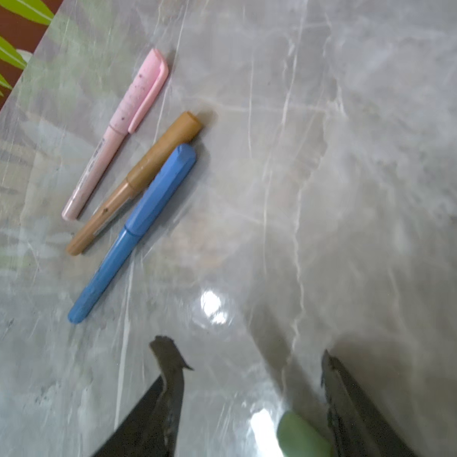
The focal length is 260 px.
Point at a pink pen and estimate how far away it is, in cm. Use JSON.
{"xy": [144, 88], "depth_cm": 17.4}
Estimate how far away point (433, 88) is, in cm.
9.7
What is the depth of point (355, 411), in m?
0.068
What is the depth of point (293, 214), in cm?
11.6
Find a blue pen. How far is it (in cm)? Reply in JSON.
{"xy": [178, 165], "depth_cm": 14.2}
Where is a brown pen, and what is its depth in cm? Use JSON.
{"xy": [185, 127], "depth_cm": 14.4}
